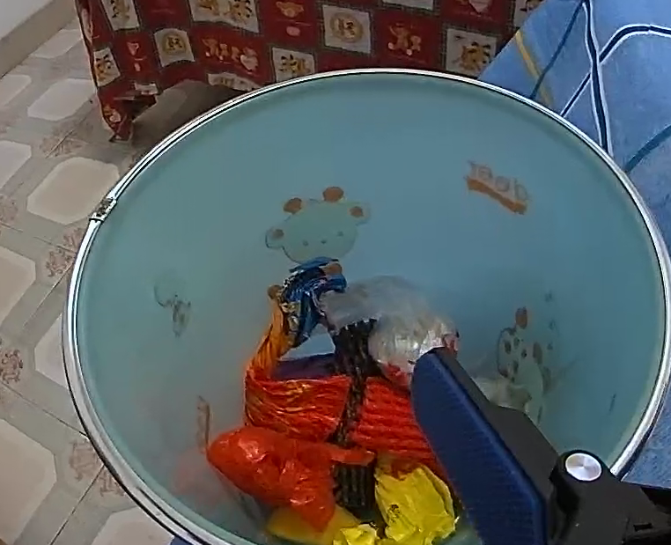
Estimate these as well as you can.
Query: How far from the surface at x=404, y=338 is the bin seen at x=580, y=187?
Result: My estimate is 14.0cm.
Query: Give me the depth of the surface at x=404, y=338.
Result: Close to 31.7cm.
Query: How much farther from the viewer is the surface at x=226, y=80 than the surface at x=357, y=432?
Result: About 66.5cm further away.
